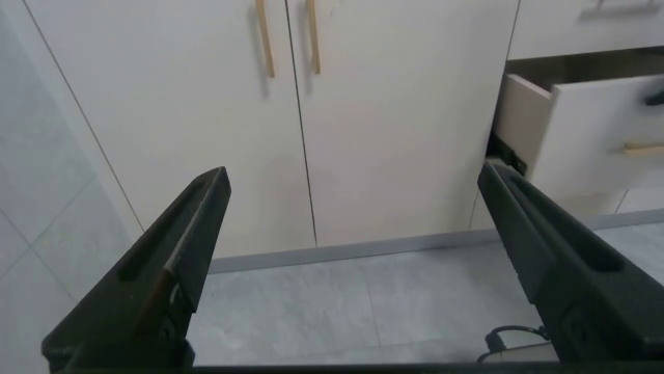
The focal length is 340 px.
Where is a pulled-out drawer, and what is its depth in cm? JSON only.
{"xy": [579, 126], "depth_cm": 59.9}
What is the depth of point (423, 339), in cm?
83.1
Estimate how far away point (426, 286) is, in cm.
93.3
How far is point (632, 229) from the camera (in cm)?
103.7
